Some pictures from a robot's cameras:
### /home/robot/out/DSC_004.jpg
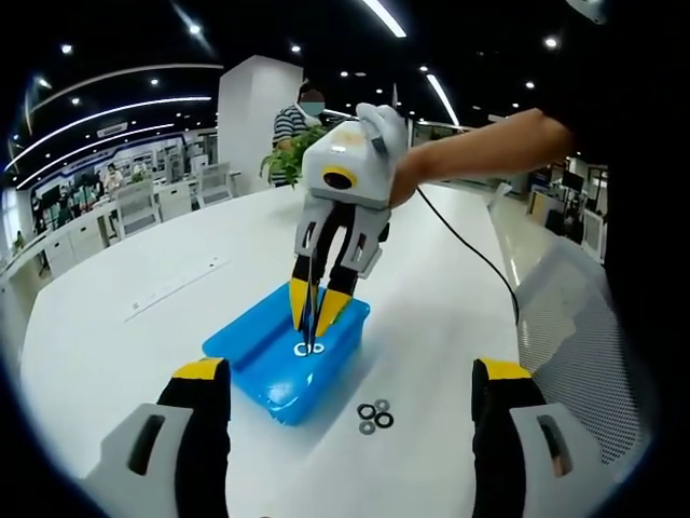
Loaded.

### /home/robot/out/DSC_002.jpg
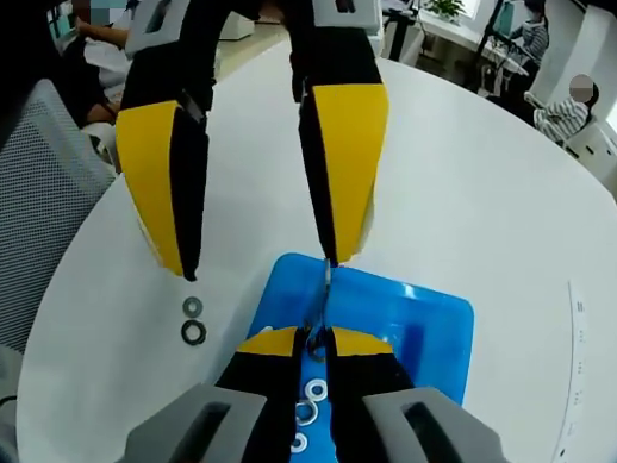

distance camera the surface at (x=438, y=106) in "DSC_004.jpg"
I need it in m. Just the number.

4.26

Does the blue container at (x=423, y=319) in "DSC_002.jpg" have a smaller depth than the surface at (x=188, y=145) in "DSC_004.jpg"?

yes

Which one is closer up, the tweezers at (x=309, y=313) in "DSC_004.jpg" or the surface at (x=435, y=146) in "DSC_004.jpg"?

tweezers at (x=309, y=313) in "DSC_004.jpg"

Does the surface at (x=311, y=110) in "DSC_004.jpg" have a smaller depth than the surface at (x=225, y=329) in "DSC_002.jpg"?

no

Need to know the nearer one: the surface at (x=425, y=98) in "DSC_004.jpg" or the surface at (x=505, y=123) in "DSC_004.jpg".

surface at (x=505, y=123) in "DSC_004.jpg"

